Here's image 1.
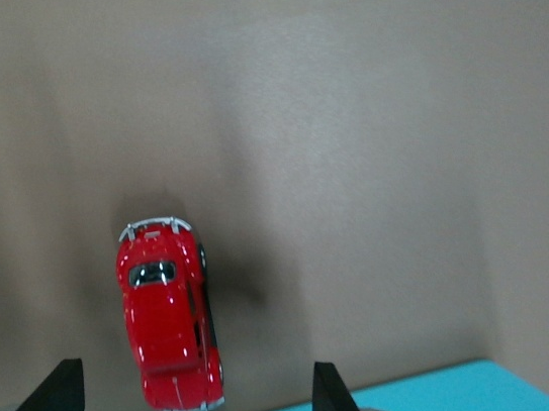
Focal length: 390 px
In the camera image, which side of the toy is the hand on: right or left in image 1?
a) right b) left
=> a) right
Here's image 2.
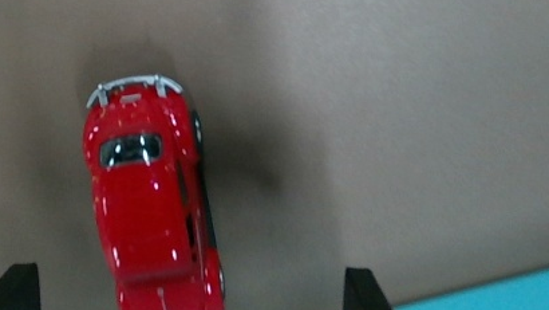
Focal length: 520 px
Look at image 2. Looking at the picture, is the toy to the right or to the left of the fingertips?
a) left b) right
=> a) left
